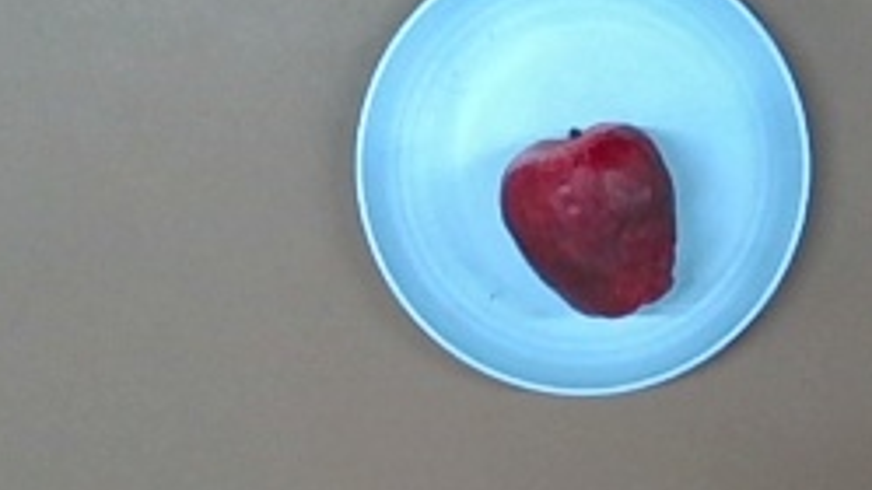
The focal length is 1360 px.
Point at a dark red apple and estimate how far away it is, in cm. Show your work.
Position in the image: (586, 194)
Edges: (558, 141), (641, 306)
Size in pixels = sqrt((641 - 558)^2 + (306 - 141)^2) = 185 px
Real size ≈ 7.8 cm
Distance from the camera = focal length * real size / size in pixels = 1360 * 7.8 / 185 = 57.3 cm
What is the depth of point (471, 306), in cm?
62.0
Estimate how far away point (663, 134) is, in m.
0.605
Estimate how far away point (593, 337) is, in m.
0.620
